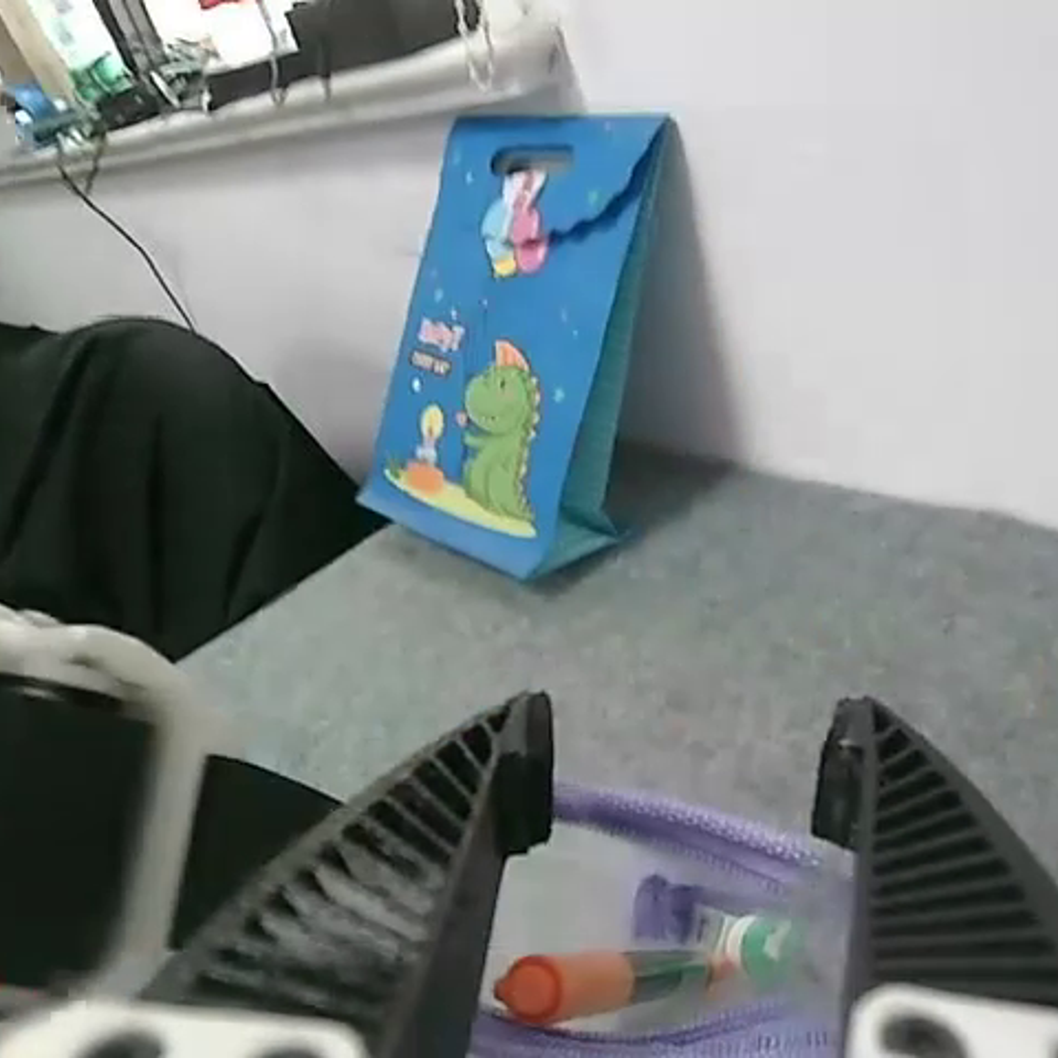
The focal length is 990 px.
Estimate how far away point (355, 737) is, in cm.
50.9
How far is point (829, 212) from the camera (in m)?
0.503
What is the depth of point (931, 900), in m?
0.088
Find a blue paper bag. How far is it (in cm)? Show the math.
Position in the image: (494, 439)
Edges: (484, 561), (536, 119)
Span in pixels = √((536 − 484)² + (561 − 119)²) = 445 px
Real span ≈ 27.1 cm
Distance = focal length × real span / span in pixels = 990 × 27.1 / 445 = 60.3 cm
